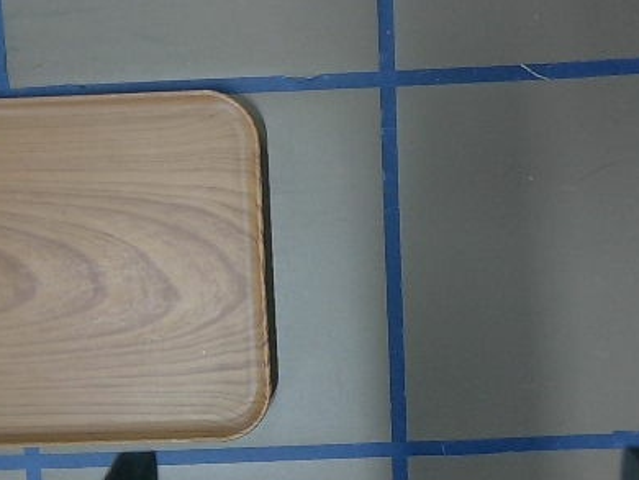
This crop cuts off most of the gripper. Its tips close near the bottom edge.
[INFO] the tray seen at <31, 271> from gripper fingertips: 15.3 in
